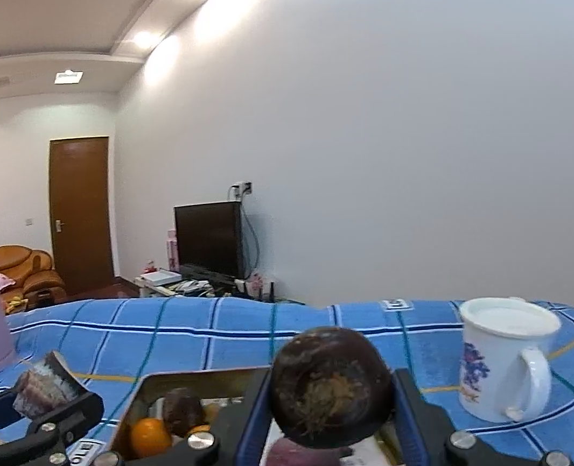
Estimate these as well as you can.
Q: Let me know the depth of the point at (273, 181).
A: 178.6 centimetres.
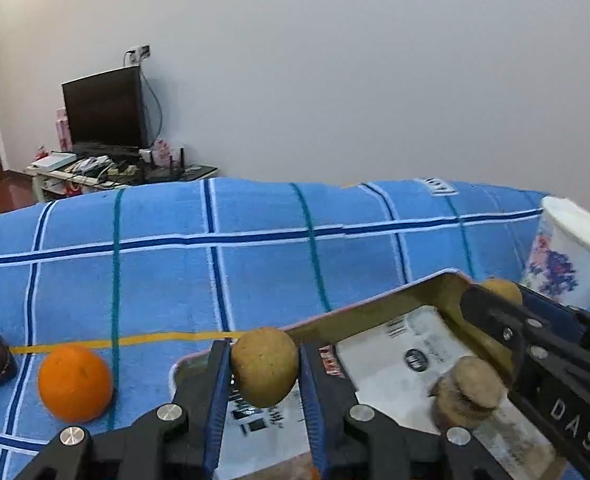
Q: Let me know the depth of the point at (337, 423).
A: 7.6 centimetres.
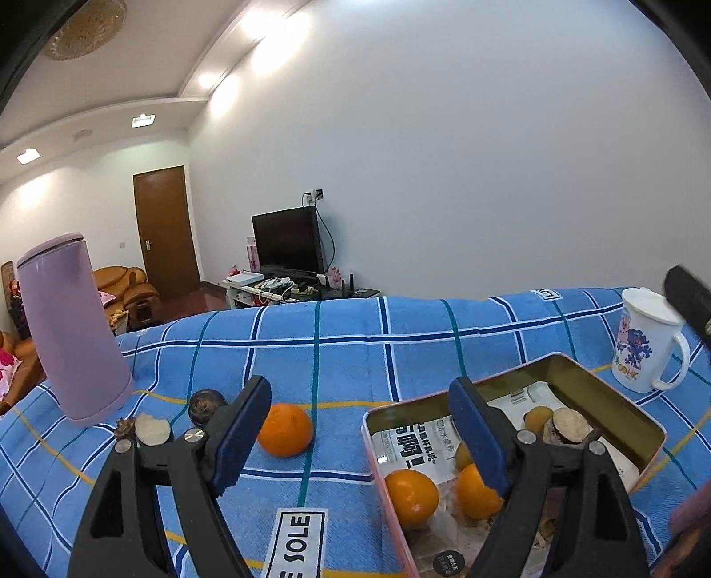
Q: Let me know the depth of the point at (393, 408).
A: 18.4 centimetres.
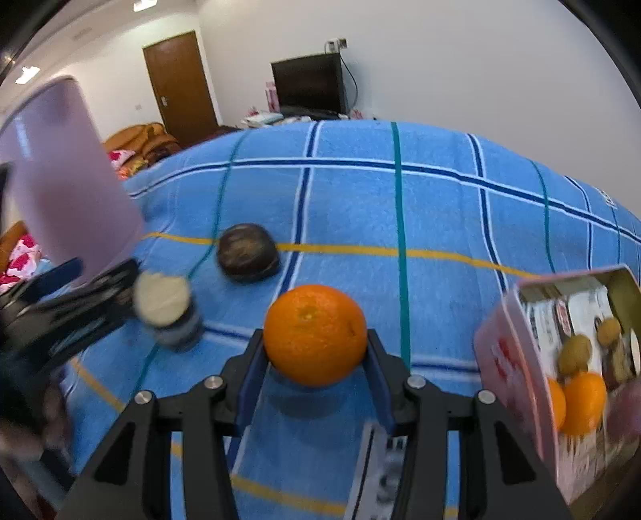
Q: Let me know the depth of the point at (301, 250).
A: 17.7 centimetres.
